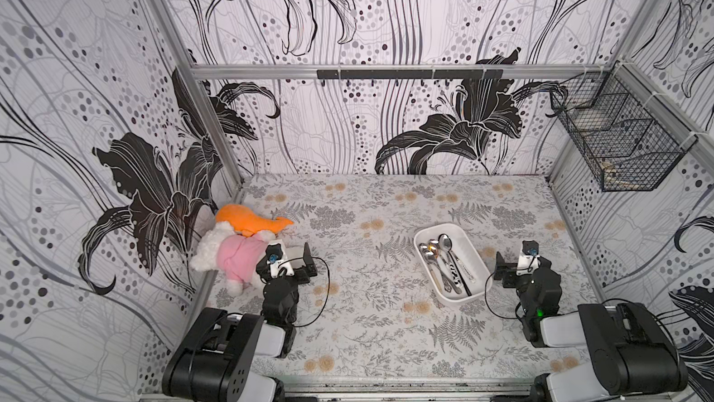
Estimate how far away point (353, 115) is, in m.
1.079
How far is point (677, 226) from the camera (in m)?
0.760
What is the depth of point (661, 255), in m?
0.804
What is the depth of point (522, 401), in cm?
76.1
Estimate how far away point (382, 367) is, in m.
0.823
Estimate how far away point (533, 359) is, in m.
0.832
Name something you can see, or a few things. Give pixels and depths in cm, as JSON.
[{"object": "silver spoon spotted handle", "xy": [453, 273], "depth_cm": 95.8}, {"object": "silver spoon white doraemon handle", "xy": [427, 254], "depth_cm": 99.9}]
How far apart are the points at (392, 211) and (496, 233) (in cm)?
35.1
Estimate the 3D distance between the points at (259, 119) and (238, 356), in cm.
81.6
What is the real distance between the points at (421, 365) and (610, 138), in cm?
79.7
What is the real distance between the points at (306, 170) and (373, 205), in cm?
30.4
